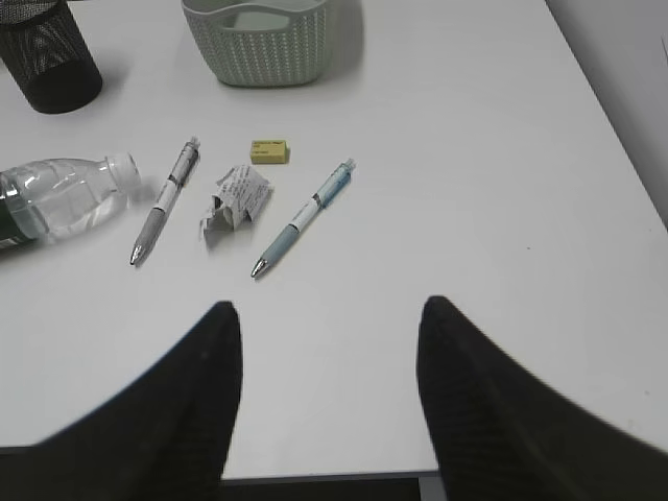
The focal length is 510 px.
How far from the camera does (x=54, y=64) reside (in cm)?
49.6

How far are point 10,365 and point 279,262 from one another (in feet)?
0.656

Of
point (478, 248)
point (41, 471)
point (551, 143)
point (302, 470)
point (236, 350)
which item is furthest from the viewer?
point (551, 143)

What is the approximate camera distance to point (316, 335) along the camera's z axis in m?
0.364

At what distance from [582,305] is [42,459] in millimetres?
373

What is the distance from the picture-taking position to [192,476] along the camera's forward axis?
0.084 m

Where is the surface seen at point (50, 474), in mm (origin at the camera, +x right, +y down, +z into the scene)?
(-33, 28, 60)

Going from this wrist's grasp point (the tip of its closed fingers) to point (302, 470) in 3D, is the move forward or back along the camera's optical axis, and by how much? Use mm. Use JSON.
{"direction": "forward", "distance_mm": 190}

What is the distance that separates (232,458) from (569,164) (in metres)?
0.360

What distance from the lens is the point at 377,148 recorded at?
0.477 meters

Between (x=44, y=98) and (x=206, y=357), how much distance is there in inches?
20.65

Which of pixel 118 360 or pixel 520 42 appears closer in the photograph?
pixel 118 360

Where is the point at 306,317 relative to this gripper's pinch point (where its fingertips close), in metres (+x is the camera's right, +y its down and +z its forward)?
(-0.020, 0.038, 0.252)

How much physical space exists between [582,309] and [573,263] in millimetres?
39

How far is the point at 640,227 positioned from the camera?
408 mm

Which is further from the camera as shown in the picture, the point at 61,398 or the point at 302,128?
the point at 302,128

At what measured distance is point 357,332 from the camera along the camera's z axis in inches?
14.32

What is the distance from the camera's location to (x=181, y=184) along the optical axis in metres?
0.457

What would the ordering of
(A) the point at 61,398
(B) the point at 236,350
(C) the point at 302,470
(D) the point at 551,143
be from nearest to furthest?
(B) the point at 236,350 < (C) the point at 302,470 < (A) the point at 61,398 < (D) the point at 551,143

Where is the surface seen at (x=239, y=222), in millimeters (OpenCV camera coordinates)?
(-80, -7, 423)

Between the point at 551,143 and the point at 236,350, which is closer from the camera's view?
the point at 236,350

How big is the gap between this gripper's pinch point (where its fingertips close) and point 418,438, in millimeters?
229

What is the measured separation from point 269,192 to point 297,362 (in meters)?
0.162

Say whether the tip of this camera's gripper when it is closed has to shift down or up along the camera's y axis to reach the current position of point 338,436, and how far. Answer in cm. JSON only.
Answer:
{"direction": "down", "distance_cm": 10.3}

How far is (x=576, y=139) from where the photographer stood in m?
0.470

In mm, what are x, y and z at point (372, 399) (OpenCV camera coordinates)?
(24, 110, 335)

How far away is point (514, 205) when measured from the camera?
1.402 feet
